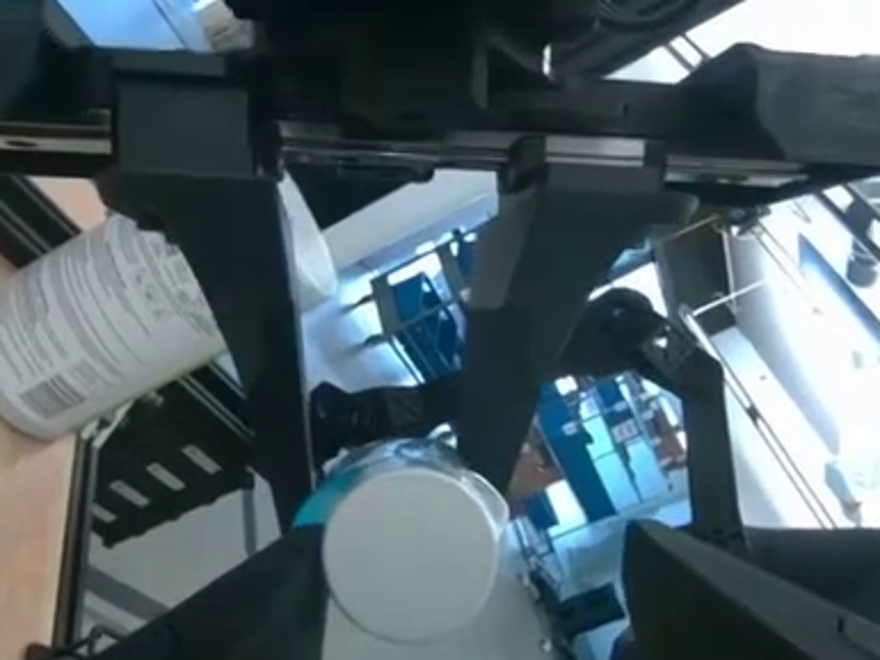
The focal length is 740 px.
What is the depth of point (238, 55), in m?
0.126
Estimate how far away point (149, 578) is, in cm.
188.1
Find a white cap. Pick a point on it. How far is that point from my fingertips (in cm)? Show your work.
Where the fingertips would meet: at (487, 543), depth ≈ 11.0 cm
White cap: at (410, 542), depth ≈ 9.8 cm
Ahead = object depth - fingertip depth = 9.8 - 11.0 = -1.2 cm
Right of the fingertips ≈ -1.1 cm
Down from the fingertips ≈ -0.2 cm
Distance = √(ahead² + right² + down²) = √((-1.2)² + (-1.1)² + (-0.2)²) = 1.6 cm
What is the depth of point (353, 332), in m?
4.656
